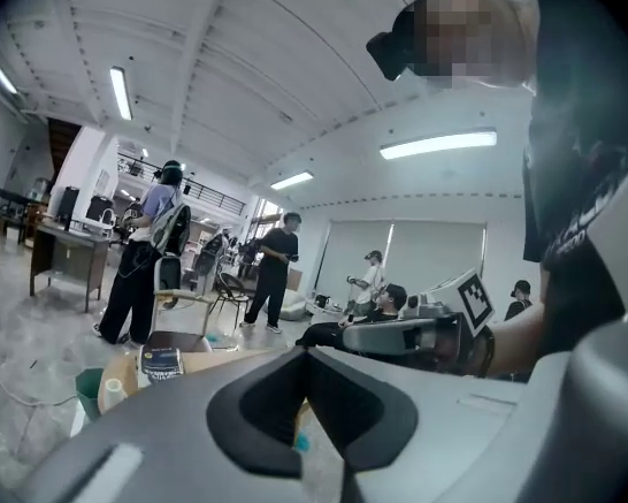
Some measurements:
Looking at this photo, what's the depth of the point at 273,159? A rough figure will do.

321 centimeters

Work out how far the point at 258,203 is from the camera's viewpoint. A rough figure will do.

568 centimeters

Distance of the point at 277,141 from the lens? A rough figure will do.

262 centimeters

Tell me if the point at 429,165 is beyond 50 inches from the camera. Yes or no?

yes

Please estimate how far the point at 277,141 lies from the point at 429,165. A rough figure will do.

239 centimeters

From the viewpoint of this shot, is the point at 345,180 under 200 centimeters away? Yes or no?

no

